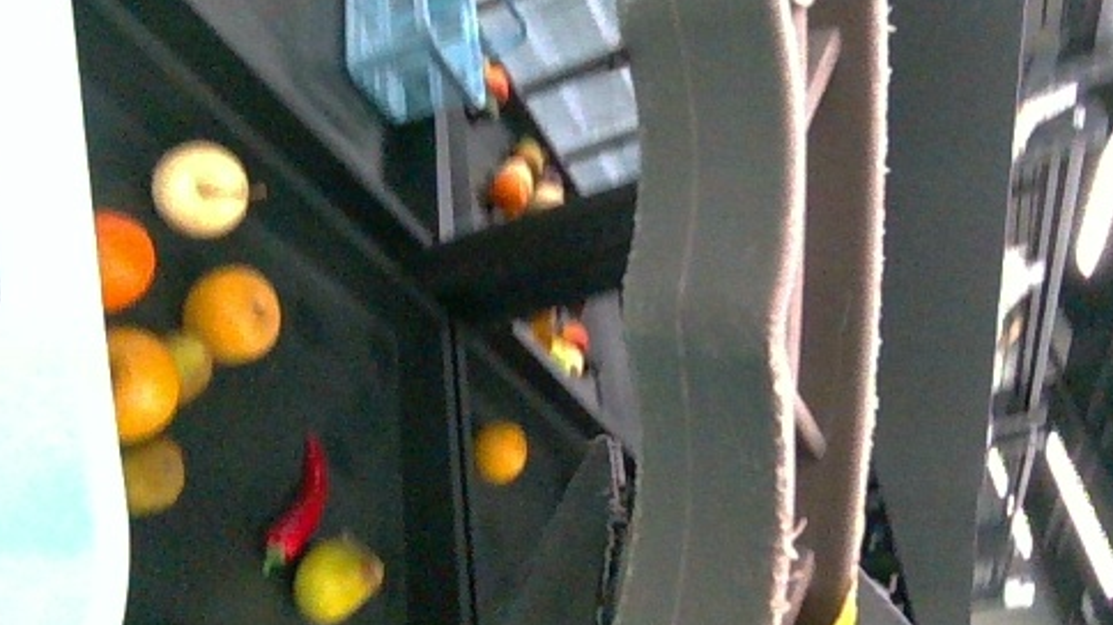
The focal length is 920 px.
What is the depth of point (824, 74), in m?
0.06
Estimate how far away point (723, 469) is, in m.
0.06
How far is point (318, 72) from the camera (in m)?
1.25
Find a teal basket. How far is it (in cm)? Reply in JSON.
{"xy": [396, 70], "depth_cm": 137.0}
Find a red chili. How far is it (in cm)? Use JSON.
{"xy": [295, 529], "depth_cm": 82.3}
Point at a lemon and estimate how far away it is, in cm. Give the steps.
Location: (341, 575)
Endpoints: (308, 554), (360, 606)
Size in pixels = √((360 - 308)² + (606 - 554)²) = 74 px
True size ≈ 6.6 cm
Distance = focal length × true size / size in pixels = 920 × 6.6 / 74 = 82.1 cm
